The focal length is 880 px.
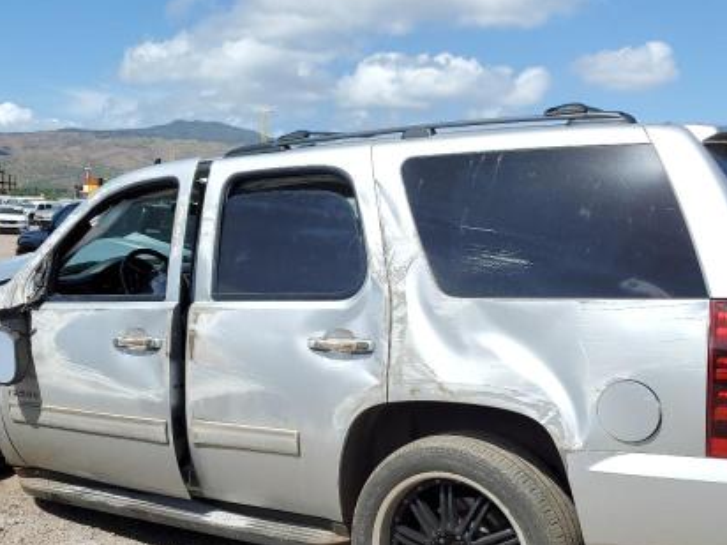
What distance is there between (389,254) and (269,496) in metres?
1.12

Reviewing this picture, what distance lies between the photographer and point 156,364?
3.72 meters

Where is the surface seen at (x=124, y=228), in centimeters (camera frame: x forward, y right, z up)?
(442, -120, 22)

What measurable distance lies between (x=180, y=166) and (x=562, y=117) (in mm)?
1683

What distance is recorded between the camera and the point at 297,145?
3.77m

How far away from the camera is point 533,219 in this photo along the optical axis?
300cm

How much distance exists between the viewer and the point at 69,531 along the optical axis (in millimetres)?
4300

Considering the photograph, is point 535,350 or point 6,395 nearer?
point 535,350

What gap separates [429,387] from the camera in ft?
9.98

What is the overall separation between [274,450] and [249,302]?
599mm

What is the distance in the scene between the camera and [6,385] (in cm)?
418

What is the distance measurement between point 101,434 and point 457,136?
2.06m

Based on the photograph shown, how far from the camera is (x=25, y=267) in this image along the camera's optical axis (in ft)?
14.0

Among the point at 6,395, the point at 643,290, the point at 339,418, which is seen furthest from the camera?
the point at 6,395

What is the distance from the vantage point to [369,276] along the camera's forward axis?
323 cm

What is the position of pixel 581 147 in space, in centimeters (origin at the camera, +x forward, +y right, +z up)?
(299, 73, 42)

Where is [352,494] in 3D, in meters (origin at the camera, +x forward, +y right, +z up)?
(3.38, -0.04, -0.87)

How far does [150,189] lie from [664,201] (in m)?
2.30

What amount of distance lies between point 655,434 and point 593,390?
9.0 inches

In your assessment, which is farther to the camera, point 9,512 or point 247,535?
point 9,512

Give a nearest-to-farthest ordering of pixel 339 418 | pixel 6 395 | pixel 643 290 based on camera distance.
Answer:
1. pixel 643 290
2. pixel 339 418
3. pixel 6 395

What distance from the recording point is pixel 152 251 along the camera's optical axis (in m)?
4.56

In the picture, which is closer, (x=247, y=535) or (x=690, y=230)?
(x=690, y=230)
